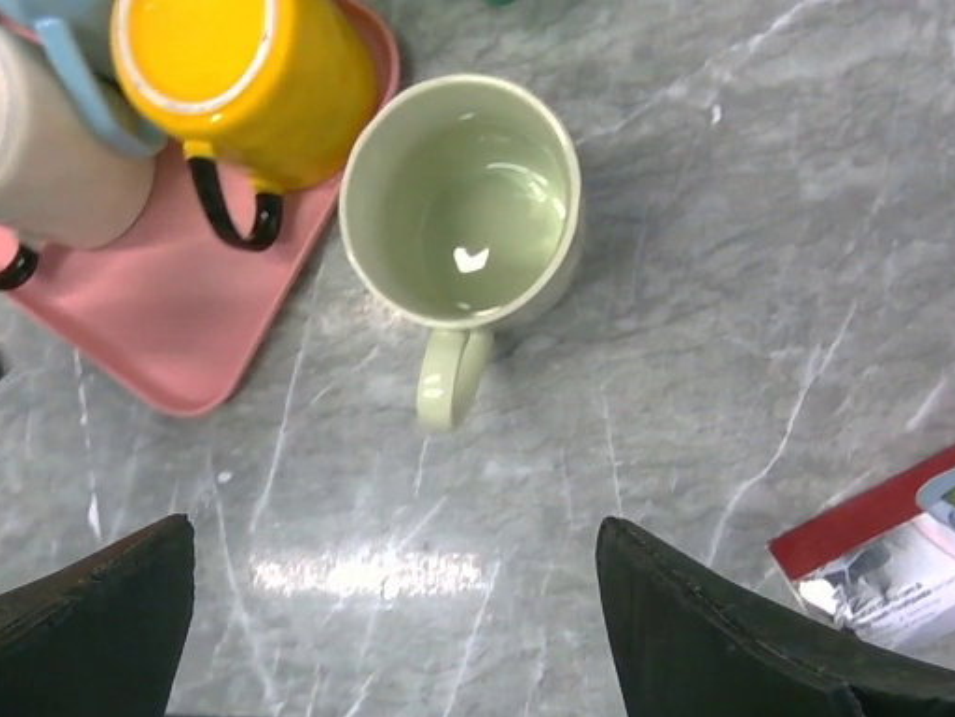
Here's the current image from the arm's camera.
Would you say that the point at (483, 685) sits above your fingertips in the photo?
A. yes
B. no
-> B. no
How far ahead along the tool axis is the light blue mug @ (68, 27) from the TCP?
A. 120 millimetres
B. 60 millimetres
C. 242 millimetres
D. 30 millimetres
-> C. 242 millimetres
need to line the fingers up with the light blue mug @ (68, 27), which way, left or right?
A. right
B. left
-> B. left
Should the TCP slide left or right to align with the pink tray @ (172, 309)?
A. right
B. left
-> B. left
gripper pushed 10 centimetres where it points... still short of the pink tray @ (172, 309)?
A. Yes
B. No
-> A. Yes
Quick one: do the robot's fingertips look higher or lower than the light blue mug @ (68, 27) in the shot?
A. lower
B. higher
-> A. lower
